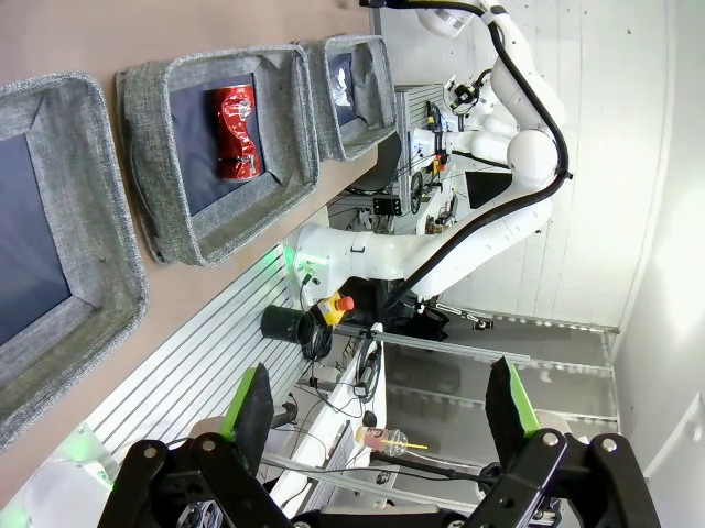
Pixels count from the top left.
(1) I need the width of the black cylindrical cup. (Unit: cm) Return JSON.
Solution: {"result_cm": 7}
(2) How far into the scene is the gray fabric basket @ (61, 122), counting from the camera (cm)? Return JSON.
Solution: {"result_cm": 26}
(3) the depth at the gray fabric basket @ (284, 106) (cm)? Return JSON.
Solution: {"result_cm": 56}
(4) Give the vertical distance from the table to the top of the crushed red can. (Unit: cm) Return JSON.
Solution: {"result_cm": 5}
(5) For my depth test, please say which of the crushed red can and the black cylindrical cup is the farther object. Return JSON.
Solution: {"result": "black cylindrical cup"}
